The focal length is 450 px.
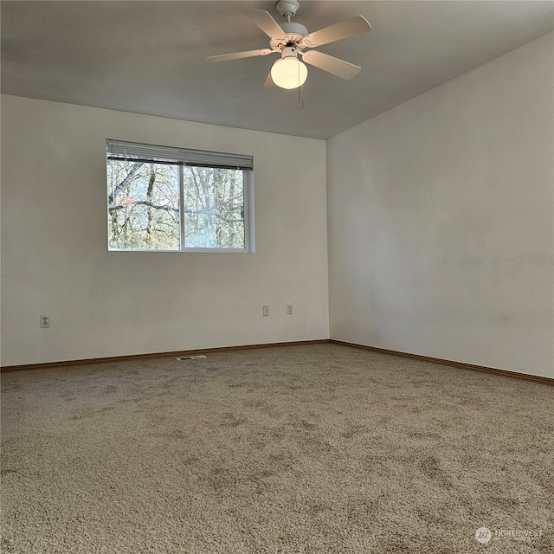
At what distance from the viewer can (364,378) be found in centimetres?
312

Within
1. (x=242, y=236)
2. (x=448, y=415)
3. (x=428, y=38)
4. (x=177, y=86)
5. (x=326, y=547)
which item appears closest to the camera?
(x=326, y=547)

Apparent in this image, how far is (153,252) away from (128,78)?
1.51 metres

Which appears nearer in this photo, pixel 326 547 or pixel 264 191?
pixel 326 547

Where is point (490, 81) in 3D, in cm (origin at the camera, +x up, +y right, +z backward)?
(141, 154, -326)

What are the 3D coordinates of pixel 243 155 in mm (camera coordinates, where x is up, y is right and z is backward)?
(1262, -346, -4688)

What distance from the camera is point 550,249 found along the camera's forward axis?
9.47ft

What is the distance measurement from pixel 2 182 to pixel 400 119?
3.43m

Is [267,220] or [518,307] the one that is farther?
[267,220]

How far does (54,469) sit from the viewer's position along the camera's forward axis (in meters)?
1.63

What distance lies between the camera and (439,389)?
279 cm

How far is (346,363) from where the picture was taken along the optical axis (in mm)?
3697

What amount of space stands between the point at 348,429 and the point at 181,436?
29.1 inches

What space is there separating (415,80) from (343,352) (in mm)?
2427

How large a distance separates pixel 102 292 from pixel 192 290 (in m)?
0.82

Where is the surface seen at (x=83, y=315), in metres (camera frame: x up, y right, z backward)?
(-0.33, -1.68, -3.92)

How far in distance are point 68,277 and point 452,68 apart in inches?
138

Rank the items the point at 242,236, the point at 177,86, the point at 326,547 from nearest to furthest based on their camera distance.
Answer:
the point at 326,547, the point at 177,86, the point at 242,236

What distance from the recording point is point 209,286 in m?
4.47

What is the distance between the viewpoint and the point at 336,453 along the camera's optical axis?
175 cm

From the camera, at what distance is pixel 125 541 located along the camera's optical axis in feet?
3.81

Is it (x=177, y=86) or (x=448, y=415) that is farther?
(x=177, y=86)

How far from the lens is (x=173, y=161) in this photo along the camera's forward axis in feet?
14.4
